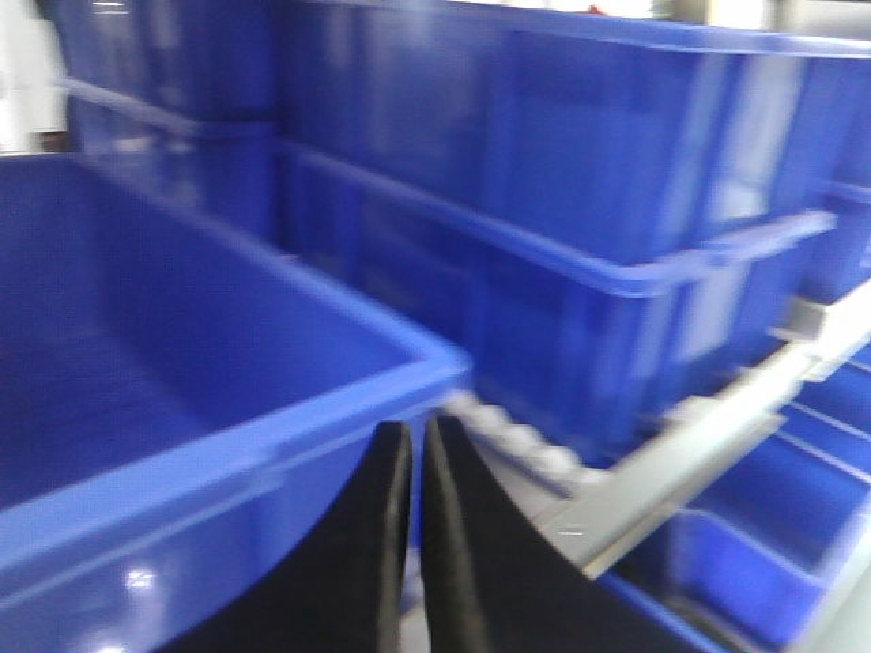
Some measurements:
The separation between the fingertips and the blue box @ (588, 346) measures 400 mm.
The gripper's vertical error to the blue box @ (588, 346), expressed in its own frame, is 146 mm down.
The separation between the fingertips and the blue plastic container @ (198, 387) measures 425 mm.
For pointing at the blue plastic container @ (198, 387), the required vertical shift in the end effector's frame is down.
